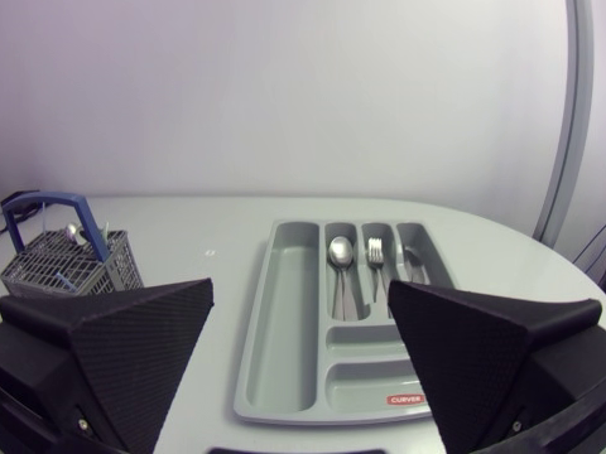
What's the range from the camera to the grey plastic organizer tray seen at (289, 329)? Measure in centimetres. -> ~37.3 cm.
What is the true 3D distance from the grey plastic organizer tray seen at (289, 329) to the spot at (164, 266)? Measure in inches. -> ~11.0 in.
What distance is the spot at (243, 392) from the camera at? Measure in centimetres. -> ~25.4 cm.
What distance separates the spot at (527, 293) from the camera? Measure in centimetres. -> ~39.0 cm.
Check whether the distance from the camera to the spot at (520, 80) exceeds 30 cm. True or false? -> True.
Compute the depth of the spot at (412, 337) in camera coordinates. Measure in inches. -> ~3.4 in.
